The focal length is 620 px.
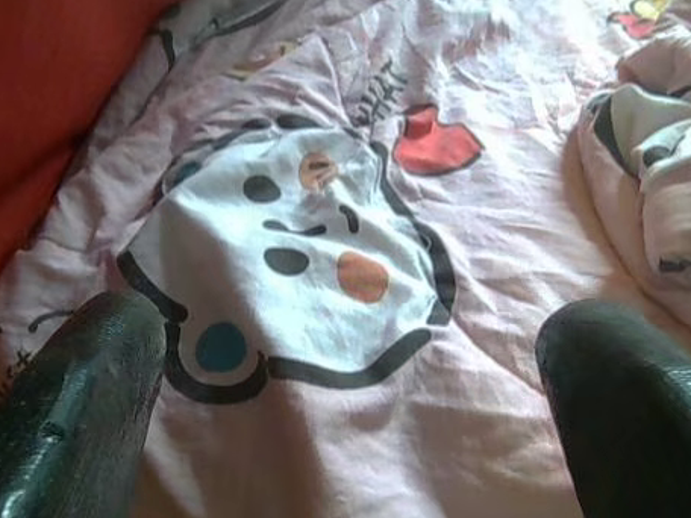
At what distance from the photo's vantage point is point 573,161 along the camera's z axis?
0.403m

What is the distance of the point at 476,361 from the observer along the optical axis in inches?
11.19

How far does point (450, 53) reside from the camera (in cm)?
46.0

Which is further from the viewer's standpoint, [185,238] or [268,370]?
[185,238]

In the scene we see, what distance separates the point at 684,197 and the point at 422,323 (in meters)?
0.130

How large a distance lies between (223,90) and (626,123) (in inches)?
10.27

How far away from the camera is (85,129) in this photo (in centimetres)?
44.4

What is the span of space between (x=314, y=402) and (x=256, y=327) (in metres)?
0.044

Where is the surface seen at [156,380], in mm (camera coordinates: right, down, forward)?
(-31, 20, 97)

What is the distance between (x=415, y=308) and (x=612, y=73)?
0.965 feet

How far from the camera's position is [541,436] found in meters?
0.257

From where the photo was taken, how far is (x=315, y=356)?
272 millimetres

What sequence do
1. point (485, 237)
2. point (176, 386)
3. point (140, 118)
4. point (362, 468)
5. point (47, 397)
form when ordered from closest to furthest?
point (47, 397), point (362, 468), point (176, 386), point (485, 237), point (140, 118)

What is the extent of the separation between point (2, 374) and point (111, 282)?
0.266ft

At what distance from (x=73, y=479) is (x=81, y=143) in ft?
1.404

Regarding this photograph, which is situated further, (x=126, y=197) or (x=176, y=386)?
(x=126, y=197)

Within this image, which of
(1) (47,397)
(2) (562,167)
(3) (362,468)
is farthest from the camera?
(2) (562,167)

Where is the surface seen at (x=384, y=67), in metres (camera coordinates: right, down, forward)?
(0.026, -0.132, 0.438)

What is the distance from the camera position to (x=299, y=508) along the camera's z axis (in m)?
0.244

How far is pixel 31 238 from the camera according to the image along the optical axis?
0.368 meters

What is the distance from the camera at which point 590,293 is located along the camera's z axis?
1.023ft

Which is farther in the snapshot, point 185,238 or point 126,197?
point 126,197

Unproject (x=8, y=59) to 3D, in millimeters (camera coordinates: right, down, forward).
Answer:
(-145, -85, 259)
